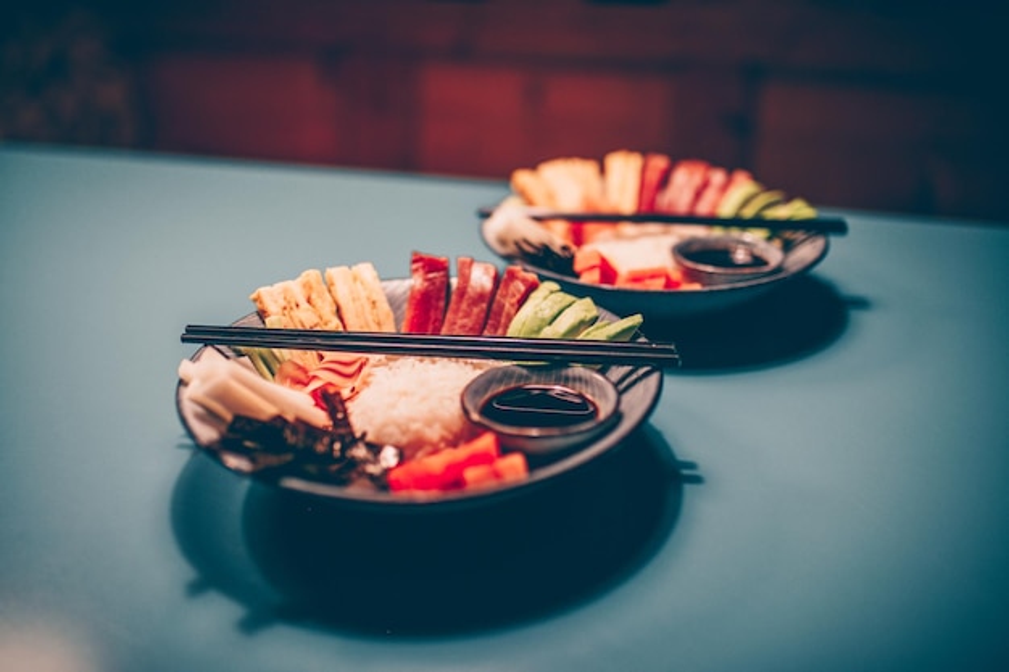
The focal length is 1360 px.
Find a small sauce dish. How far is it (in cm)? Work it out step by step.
Location: (542, 406)
Edges: (463, 403), (618, 408)
Size in pixels = √((618 - 463)² + (408 - 403)²) = 155 px
Physical size ≈ 7.2 cm
Depth = focal length · physical size / size in pixels = 1360 · 7.2 / 155 = 63.2 cm
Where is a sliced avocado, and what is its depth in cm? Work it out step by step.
Location: (613, 329)
Edges: (579, 337), (643, 321)
Size in pixels = √((643 - 579)² + (337 - 321)²) = 66 px
Physical size ≈ 3.4 cm
Depth = focal length · physical size / size in pixels = 1360 · 3.4 / 66 = 70.1 cm
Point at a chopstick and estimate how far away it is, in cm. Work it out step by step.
Location: (444, 344)
Edges: (182, 334), (676, 353)
Size in pixels = √((676 - 182)² + (353 - 334)²) = 494 px
Physical size ≈ 23.9 cm
Depth = focal length · physical size / size in pixels = 1360 · 23.9 / 494 = 65.8 cm
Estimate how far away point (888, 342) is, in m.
0.81
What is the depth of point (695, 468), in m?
0.68
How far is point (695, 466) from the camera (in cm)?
67.9
